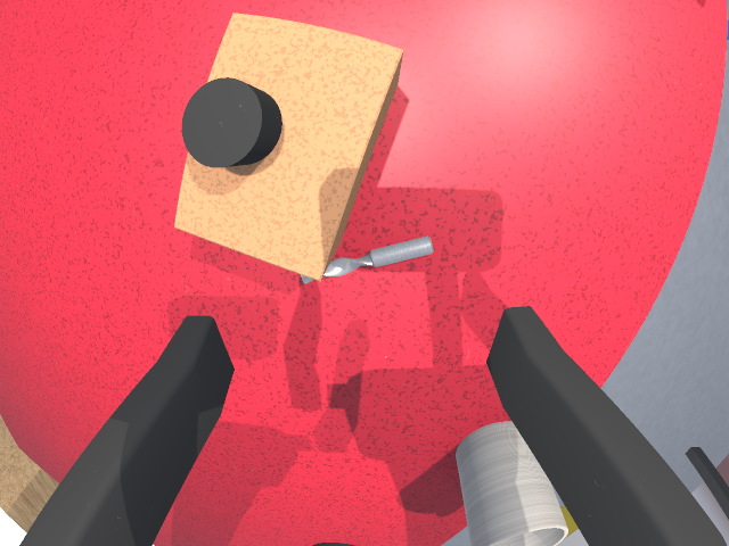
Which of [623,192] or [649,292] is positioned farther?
[649,292]

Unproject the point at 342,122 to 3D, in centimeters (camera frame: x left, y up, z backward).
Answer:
(0.8, 5.5, -11.1)

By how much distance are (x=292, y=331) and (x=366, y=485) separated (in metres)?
0.19

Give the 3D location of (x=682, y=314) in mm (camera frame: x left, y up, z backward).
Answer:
(-1534, -200, -1037)

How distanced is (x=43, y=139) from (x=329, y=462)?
0.40 m

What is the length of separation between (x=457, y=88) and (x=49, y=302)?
1.367ft

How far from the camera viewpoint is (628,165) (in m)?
0.16

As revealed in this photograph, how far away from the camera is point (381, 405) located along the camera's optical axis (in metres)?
0.23

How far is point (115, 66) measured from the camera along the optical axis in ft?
0.51

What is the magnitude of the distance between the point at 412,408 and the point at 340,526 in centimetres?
22.8

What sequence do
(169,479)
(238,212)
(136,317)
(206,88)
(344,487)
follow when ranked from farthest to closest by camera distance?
(344,487), (136,317), (238,212), (206,88), (169,479)

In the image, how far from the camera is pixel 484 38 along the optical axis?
14.5 centimetres

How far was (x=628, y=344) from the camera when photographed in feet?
0.68

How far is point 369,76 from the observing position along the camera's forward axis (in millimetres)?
104

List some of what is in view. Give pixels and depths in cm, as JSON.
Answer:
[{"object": "box", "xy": [310, 148], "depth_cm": 11.5}, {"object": "mug", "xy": [507, 490], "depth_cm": 17.5}, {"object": "cap", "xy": [230, 124], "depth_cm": 9.3}]

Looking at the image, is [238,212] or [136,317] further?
[136,317]

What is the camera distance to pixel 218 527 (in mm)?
356

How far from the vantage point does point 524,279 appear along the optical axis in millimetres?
194
